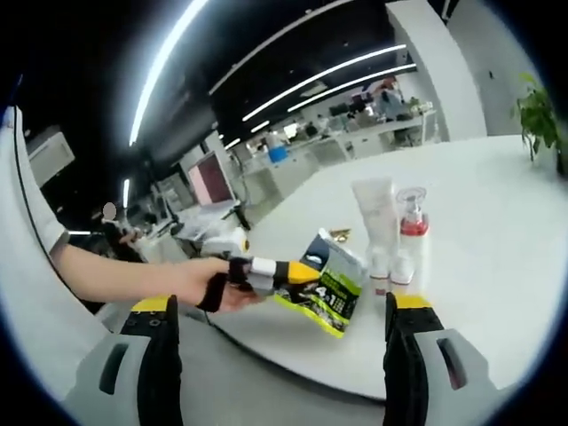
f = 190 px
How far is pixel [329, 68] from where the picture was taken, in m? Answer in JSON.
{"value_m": 3.098}
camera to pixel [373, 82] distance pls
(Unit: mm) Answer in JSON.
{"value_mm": 3012}
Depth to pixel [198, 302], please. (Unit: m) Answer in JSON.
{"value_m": 0.223}
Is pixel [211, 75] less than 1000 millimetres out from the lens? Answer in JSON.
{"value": false}
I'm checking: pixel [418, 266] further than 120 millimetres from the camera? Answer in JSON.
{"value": true}
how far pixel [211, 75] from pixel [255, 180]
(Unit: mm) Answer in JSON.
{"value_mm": 2237}
